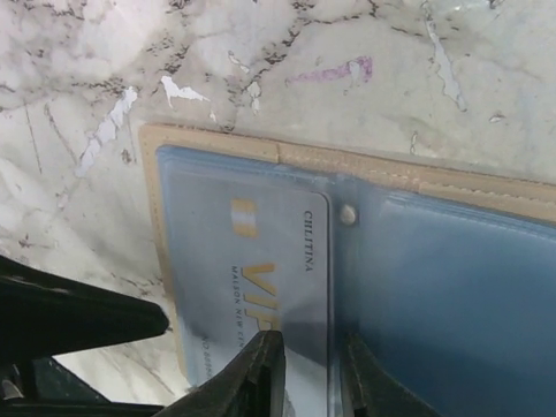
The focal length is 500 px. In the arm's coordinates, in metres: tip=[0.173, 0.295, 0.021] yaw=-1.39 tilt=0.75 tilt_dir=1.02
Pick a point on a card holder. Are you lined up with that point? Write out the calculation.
Card holder: pixel (477, 293)
Where the gripper would land if lowered vertically: (312, 341)
Offset right in the image ≈ 0.047 m
Offset up in the image ≈ 0.027 m
Image right, in the arm's axes = (cos(yaw), sin(yaw)) = (cos(-1.39), sin(-1.39)) = (0.180, -0.984)
Image up, in the arm's axes = (-sin(yaw), cos(yaw)) = (0.984, 0.180)
Move = offset right × image right + offset up × image up = 0.047 × (0.180, -0.984) + 0.027 × (0.984, 0.180) = (0.035, -0.041) m
Goal = tip + move = (0.173, 0.295) + (0.035, -0.041) = (0.208, 0.254) m
Length of the move = √(0.035² + (-0.041)²) = 0.054 m
Lined up (within 0.02 m)? 0.054 ≥ 0.02, so no
